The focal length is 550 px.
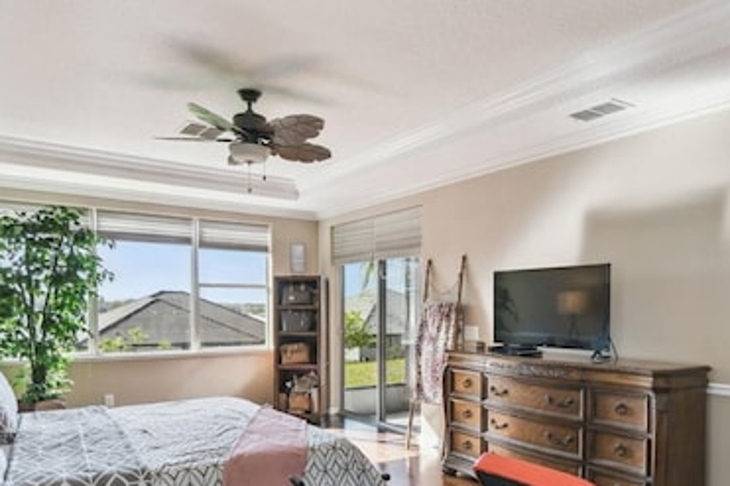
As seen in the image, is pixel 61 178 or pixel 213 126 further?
pixel 61 178

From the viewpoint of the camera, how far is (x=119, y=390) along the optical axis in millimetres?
5723

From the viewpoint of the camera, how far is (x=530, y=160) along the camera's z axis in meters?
4.52

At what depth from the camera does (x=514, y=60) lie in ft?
10.6

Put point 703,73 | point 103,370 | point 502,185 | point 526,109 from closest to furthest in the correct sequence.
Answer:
point 703,73
point 526,109
point 502,185
point 103,370

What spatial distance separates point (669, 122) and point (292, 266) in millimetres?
4637

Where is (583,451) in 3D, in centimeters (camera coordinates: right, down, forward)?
(139, 133, 333)

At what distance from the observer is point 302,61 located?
130 inches

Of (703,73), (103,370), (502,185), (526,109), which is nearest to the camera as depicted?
(703,73)

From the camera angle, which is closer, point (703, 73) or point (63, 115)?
point (703, 73)

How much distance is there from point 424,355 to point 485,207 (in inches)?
58.3

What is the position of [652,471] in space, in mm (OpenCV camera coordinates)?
(1644, 1307, 2984)

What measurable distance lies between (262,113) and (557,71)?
6.56 feet

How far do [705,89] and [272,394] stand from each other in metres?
5.38

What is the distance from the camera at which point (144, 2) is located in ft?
8.80

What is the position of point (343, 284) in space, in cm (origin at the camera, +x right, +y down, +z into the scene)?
(-26, 54, 687)

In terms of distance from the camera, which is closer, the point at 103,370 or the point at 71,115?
the point at 71,115

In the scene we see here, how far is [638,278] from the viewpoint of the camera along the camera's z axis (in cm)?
368

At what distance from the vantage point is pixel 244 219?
6776mm

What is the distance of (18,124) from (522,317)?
412 centimetres

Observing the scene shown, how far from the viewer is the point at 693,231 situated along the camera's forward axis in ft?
11.2

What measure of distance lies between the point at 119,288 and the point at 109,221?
72 cm

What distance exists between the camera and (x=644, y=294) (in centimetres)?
364
